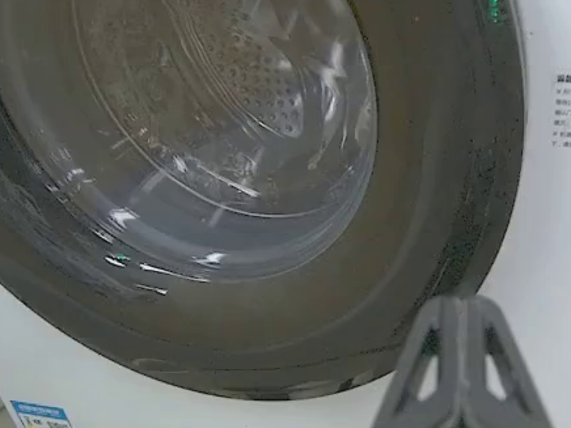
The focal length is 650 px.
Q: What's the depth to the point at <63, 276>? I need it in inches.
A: 22.9
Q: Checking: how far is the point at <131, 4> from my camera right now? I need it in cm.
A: 52.3
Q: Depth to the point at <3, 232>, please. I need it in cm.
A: 58.6
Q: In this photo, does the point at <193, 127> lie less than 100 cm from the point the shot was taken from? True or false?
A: True
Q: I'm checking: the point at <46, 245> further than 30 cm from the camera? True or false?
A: True
